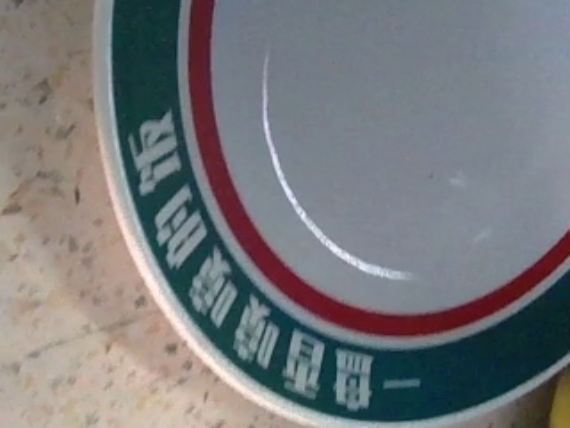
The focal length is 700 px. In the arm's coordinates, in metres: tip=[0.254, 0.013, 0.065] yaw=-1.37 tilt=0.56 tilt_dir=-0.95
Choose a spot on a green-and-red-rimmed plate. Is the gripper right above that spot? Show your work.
Green-and-red-rimmed plate: at (435, 43)
Going straight down, the gripper lands at: (171, 298)
Offset right in the image ≈ 0.074 m
Offset up in the image ≈ 0.039 m
Image right, in the arm's axes = (cos(yaw), sin(yaw)) = (cos(-1.37), sin(-1.37)) = (0.199, -0.980)
Image up, in the arm's axes = (-sin(yaw), cos(yaw)) = (0.980, 0.199)
Move = offset right * image right + offset up * image up = 0.074 * (0.199, -0.980) + 0.039 * (0.980, 0.199) = (0.053, -0.065) m
Target = tip + move = (0.254, 0.013) + (0.053, -0.065) = (0.307, -0.052) m
Distance to move = sqrt(0.053^2 + (-0.065)^2) = 0.084 m
Lined up (within 0.02 m)? 0.084 >= 0.02, so no
